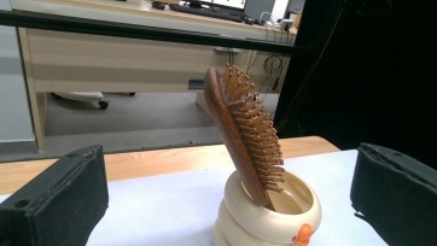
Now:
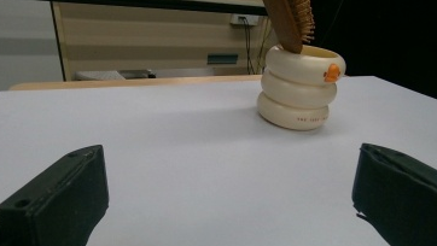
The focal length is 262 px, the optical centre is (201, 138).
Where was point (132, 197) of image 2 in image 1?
out of view
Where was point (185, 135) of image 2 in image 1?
out of view
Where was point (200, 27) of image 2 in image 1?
[183, 51]
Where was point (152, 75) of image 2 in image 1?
[133, 93]
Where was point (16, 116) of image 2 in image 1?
out of view
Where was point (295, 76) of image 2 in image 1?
[256, 233]
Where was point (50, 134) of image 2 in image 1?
out of view
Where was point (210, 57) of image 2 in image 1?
[192, 81]
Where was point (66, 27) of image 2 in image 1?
[33, 45]
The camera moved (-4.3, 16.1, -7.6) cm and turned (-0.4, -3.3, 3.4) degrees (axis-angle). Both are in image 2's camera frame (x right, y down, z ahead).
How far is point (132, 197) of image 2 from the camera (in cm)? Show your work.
Match in image 1: out of view, so can't triangulate
Depth ≈ 21.7 cm
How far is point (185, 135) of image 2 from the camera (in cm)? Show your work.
Match in image 1: out of view, so can't triangulate
Depth ≈ 31.5 cm
